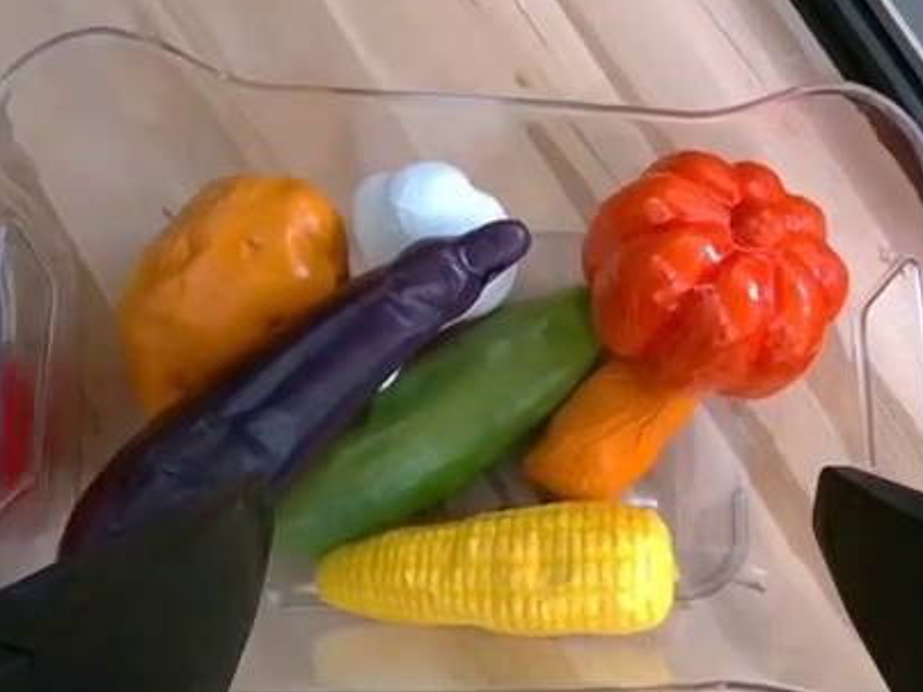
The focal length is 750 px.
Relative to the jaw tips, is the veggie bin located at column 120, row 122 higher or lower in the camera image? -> The veggie bin located at column 120, row 122 is higher in the camera image.
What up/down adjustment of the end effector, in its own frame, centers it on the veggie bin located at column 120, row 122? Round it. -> It's 5 centimetres up in the gripper's frame.
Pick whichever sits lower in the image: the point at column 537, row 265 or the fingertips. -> In the image, the fingertips appear lower than the point at column 537, row 265.
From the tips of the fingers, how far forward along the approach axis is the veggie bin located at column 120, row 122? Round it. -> 21 centimetres or so.
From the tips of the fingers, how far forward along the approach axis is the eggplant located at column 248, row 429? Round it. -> 9 centimetres or so.
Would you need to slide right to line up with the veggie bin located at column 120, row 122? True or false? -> false
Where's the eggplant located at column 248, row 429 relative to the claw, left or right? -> Left, I think.
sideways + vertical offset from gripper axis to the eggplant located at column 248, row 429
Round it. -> Move the gripper 8 centimetres left and 3 centimetres down.
